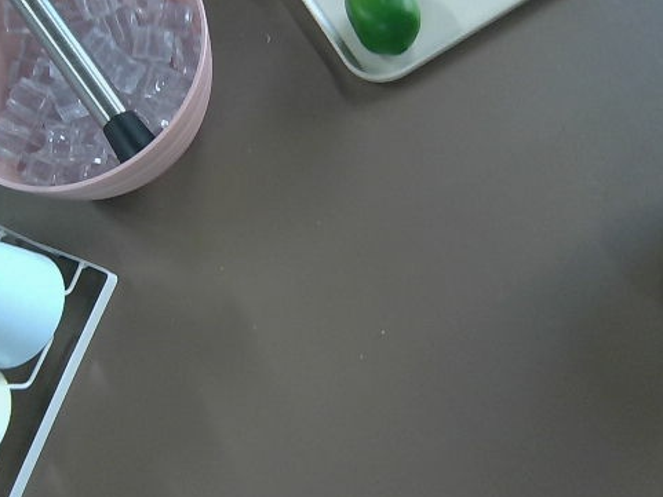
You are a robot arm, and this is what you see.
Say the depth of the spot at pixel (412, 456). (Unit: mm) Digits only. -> 409
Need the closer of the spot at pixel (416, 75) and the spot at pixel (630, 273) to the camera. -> spot at pixel (630, 273)
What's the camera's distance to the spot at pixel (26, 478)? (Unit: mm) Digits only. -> 449
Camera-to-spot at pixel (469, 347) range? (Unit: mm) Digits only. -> 427
